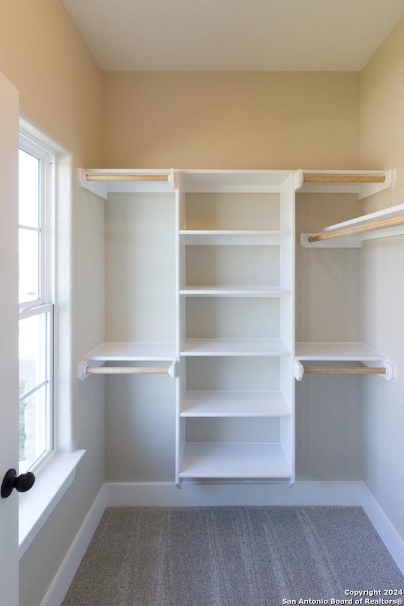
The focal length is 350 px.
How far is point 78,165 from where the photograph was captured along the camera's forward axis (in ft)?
5.83

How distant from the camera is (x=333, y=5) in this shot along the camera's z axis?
5.25ft

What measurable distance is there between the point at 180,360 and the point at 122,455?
2.76 feet

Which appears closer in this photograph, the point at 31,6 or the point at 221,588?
the point at 31,6

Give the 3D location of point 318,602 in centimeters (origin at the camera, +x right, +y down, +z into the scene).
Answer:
(52, 134, 156)

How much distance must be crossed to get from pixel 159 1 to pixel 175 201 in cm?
91

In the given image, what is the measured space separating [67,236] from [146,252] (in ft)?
1.89

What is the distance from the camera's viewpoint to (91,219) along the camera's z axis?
1958mm

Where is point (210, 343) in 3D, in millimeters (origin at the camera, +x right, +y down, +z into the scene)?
(51, 242, 2102)

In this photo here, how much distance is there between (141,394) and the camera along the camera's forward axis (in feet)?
7.25

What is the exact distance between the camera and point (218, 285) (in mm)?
2166

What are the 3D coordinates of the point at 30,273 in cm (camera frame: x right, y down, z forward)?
(-77, -13, 156)

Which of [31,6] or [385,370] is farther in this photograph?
[385,370]

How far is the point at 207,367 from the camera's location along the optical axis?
2.20m

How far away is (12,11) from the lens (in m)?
1.17

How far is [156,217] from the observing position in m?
2.15

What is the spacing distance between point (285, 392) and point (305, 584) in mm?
902

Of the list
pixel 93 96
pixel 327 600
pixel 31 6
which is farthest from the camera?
pixel 93 96

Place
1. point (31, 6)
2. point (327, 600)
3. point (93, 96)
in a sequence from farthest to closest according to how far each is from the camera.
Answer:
point (93, 96) → point (327, 600) → point (31, 6)

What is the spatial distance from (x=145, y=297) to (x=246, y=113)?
1.29m

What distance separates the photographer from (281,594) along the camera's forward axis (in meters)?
1.59

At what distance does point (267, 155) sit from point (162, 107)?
709 mm

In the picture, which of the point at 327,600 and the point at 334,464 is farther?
the point at 334,464
